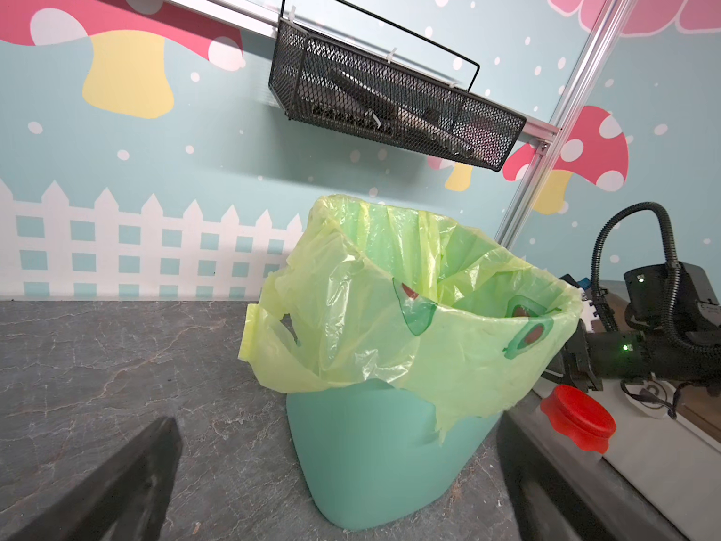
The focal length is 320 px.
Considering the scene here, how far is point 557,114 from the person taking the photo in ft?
2.516

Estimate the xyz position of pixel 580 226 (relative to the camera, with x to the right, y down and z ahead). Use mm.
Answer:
(491, -94, 750)

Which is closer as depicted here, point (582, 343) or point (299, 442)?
point (299, 442)

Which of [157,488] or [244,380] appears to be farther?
[244,380]

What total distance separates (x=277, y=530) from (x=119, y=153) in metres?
0.486

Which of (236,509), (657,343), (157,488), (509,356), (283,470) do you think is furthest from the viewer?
(657,343)

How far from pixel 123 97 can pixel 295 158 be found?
0.848 feet

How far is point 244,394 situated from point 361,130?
0.352 metres

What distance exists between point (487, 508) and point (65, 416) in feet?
1.567

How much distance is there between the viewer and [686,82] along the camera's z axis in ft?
1.995

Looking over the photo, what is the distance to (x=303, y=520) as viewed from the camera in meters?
0.315

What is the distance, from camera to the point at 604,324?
432 millimetres

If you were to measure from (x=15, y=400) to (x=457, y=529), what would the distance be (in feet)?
1.598

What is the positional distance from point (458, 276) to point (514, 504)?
309 mm

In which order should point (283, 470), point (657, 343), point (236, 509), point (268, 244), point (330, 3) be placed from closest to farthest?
point (236, 509) → point (283, 470) → point (657, 343) → point (330, 3) → point (268, 244)

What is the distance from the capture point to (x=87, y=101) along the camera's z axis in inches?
14.93

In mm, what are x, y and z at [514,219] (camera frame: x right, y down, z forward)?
(398, -127, 857)

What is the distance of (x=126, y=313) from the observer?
45.4 centimetres

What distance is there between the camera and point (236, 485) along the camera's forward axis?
0.317 meters

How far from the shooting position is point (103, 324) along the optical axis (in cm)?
42.2

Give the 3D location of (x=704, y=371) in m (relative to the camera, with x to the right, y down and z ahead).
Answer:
(0.365, 0.100, 0.373)

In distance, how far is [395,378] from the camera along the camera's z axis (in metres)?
0.202

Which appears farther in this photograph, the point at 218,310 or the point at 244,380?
the point at 218,310
